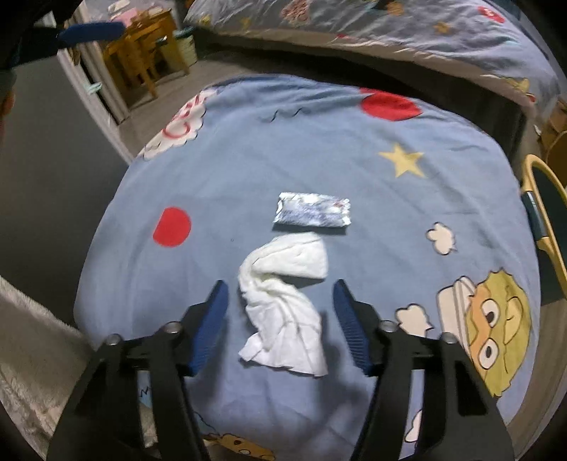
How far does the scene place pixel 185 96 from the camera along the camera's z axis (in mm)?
777

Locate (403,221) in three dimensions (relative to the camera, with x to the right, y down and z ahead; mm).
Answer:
(103, -9, 162)

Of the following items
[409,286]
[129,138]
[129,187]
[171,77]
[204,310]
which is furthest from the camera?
[171,77]

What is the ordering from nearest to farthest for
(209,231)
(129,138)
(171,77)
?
(209,231), (129,138), (171,77)

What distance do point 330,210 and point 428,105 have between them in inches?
9.77

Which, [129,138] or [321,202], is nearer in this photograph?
[321,202]

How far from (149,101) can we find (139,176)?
1024 mm

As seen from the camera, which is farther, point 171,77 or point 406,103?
point 171,77

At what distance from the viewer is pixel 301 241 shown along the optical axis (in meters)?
0.15

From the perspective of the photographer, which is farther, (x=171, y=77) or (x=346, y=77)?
(x=171, y=77)

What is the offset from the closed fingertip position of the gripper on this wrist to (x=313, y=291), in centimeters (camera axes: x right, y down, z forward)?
(2.1, 0.4, 1.4)

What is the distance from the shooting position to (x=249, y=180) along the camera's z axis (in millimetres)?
193

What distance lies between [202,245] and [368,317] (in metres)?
0.13

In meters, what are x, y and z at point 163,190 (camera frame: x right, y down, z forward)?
(-0.118, -0.042, 0.193)

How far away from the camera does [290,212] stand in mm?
169

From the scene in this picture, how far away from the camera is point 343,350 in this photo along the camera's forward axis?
12.2 cm

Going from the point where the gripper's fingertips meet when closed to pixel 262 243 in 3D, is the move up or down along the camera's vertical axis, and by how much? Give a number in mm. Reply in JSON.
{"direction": "up", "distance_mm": 28}

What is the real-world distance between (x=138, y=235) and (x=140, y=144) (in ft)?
2.31

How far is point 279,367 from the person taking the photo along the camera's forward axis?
0.395 feet

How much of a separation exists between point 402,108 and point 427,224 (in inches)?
6.75

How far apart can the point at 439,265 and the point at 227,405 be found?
0.19 m

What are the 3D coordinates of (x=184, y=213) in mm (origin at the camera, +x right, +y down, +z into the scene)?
(-85, -16, 179)

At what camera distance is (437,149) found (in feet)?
0.64

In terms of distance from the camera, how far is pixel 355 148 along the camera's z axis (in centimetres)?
20.2

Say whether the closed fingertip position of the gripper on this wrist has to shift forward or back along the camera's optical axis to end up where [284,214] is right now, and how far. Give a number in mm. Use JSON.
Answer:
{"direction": "forward", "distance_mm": 41}

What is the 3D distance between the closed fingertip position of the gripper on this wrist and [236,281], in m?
0.04

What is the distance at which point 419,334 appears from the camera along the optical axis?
11.8 cm
